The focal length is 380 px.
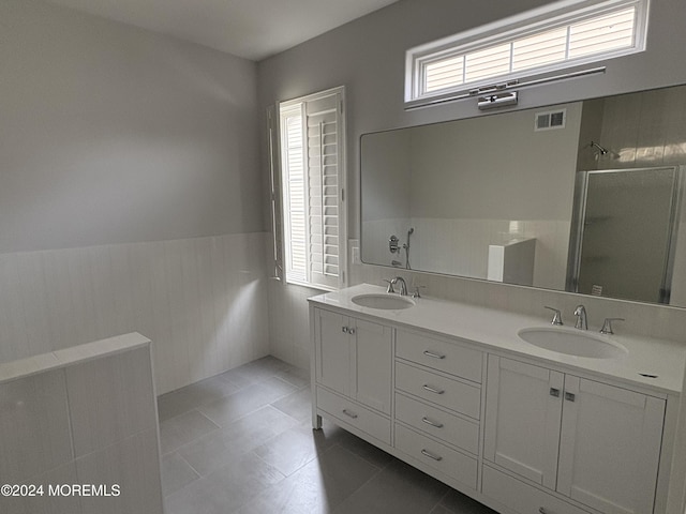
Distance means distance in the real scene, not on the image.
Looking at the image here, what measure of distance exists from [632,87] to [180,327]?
3140 mm

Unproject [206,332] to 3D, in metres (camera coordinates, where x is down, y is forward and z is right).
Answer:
(0.63, 3.15, -1.14)

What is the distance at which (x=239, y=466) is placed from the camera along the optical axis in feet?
6.96

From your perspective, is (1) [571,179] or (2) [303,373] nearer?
(1) [571,179]

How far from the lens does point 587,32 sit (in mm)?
1751

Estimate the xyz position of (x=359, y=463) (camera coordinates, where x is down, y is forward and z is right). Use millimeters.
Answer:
(1159, 2129, 93)

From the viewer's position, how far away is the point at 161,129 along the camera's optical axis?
2.75 meters

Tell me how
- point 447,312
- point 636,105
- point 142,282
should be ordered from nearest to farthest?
point 636,105 < point 447,312 < point 142,282

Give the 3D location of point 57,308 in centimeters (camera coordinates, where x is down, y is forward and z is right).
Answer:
(33, 240, -181)

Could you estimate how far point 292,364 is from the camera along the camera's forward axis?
3391 millimetres

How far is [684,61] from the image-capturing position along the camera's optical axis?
4.90 ft

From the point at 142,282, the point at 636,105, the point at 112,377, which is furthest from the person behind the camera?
the point at 142,282

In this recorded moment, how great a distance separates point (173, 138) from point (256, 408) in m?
2.07

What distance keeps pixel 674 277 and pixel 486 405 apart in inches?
36.9

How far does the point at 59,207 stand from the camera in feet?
7.72

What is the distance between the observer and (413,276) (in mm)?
2443

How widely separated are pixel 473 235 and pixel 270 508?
5.77 feet

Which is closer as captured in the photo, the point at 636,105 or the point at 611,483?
the point at 611,483

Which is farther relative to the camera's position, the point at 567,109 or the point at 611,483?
the point at 567,109

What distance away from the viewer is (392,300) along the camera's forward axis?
2.41 metres

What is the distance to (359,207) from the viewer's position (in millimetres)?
2654

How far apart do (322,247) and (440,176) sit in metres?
1.12

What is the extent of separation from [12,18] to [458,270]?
289cm
